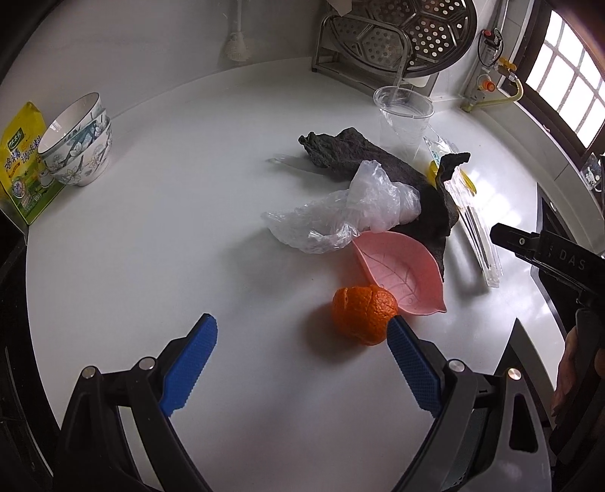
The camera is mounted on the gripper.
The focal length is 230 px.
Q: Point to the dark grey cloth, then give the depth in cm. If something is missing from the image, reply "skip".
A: (x=392, y=168), 23 cm
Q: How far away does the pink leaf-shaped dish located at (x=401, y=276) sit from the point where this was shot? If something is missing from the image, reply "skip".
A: I'd estimate 19 cm.
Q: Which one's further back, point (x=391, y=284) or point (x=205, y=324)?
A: point (x=391, y=284)
